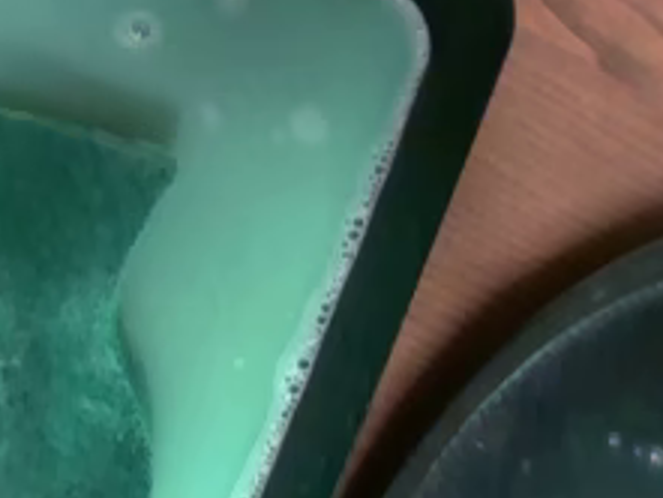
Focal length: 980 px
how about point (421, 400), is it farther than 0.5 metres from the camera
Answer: nope
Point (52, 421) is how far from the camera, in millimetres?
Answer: 226 millimetres
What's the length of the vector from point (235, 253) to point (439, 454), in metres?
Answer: 0.082 metres
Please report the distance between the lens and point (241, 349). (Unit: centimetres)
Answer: 26.9 centimetres
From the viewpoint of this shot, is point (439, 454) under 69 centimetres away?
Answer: yep
